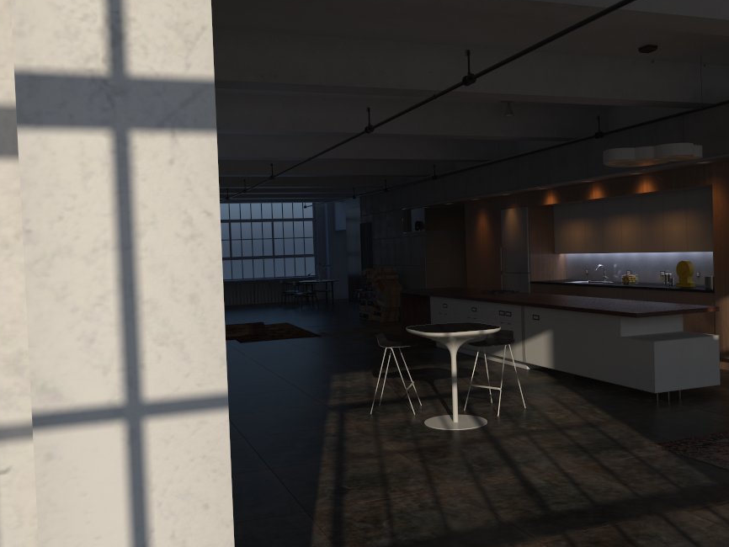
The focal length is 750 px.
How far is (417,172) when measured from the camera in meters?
17.6

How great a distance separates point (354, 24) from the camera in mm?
7370

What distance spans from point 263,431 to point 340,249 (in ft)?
65.9

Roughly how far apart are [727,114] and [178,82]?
8669 mm

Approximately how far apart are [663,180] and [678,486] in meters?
6.37

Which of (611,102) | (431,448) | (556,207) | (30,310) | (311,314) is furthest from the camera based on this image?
(311,314)

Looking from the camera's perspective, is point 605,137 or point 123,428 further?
point 605,137

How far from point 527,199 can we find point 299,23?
25.0ft

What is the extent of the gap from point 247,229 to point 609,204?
16389 mm

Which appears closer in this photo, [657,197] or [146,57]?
[146,57]

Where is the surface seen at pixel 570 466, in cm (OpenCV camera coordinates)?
(160, 150, 575)

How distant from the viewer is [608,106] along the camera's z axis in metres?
12.2

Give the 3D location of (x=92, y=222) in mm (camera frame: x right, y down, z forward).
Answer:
(-576, -108, 1595)

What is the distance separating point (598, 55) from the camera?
888cm

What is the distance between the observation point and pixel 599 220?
502 inches

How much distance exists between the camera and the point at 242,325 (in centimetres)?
1811

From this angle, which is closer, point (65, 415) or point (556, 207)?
point (65, 415)

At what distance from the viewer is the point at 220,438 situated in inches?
66.7

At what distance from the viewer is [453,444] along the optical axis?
6.54m

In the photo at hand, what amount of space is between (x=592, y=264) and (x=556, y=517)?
367 inches

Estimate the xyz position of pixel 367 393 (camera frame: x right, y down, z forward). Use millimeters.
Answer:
(38, 1457, 9055)

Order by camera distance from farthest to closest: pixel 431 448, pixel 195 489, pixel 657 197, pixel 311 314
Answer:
1. pixel 311 314
2. pixel 657 197
3. pixel 431 448
4. pixel 195 489

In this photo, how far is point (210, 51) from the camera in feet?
5.48
